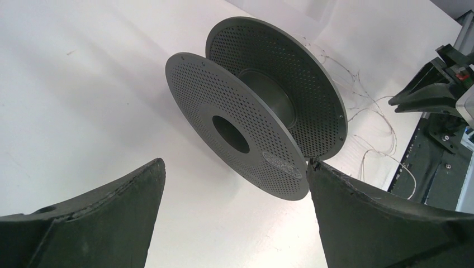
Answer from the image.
[request] Does the spool measure wider than 12 centimetres across?
(1) No (2) Yes
[reply] 2
[request] Please compute the straight-line distance between the spool near <269, 75> and the thin flange near <247, 44>.
(1) 3.6 centimetres (2) 2.2 centimetres
[reply] 1
